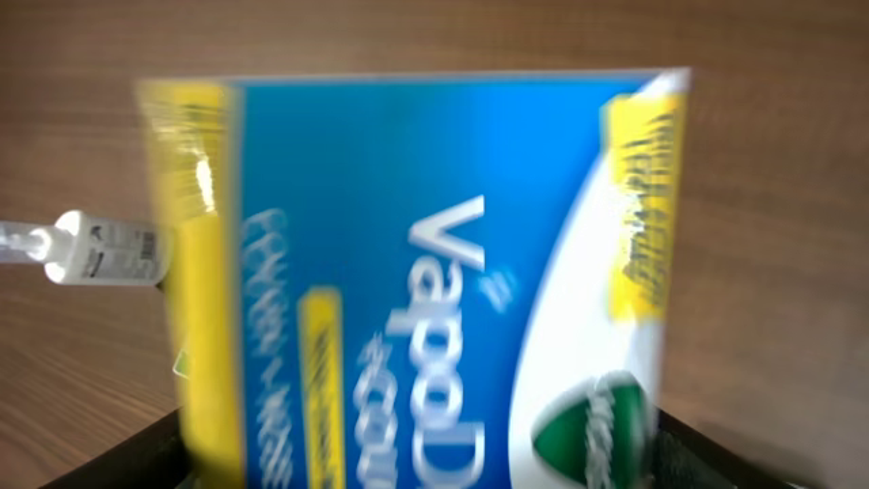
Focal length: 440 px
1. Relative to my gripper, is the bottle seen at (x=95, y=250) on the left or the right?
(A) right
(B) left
B
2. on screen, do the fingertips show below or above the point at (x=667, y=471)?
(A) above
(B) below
A
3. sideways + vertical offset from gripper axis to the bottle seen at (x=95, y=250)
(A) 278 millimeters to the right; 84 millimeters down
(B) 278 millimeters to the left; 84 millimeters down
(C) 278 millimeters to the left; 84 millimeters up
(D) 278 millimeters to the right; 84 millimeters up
B
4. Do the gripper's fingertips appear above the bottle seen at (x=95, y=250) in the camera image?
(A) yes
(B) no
B
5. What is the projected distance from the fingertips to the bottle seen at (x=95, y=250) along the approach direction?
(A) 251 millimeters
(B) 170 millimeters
A
